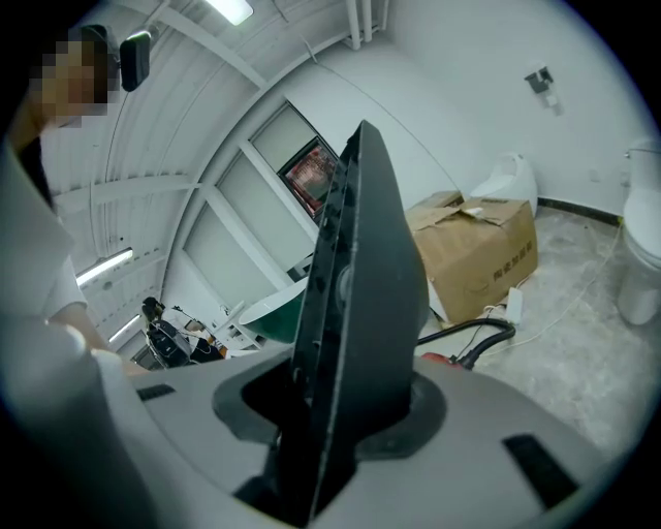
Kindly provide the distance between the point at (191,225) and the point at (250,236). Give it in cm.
142.4
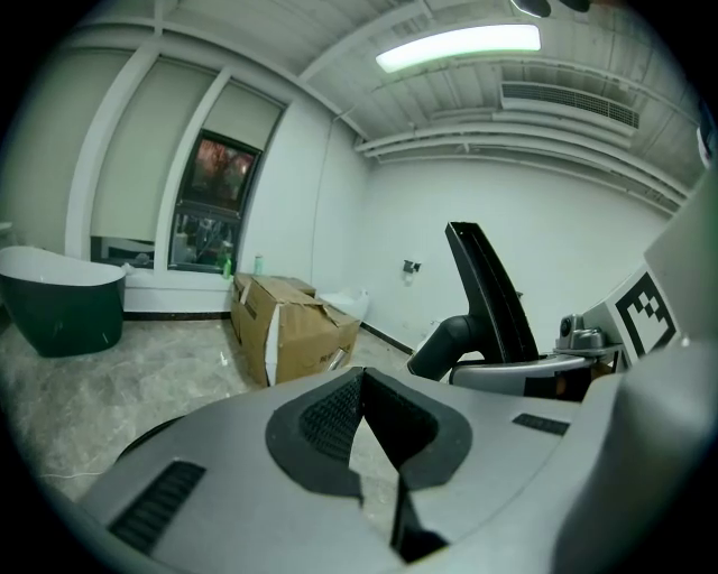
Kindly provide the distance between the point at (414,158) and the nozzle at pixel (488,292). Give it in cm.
255.8
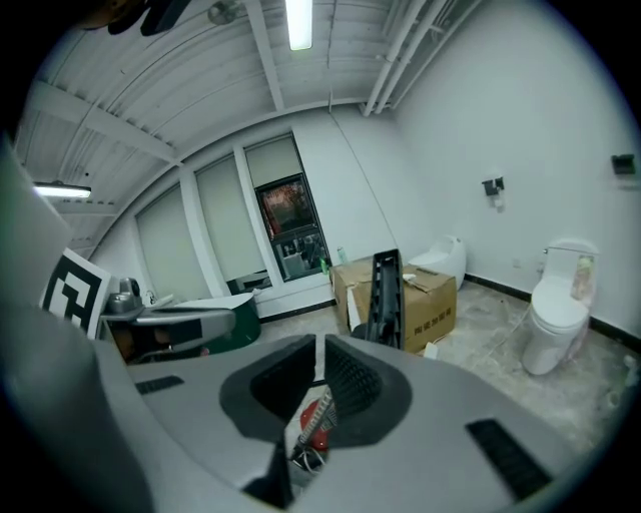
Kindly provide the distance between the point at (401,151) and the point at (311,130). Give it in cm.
127.3
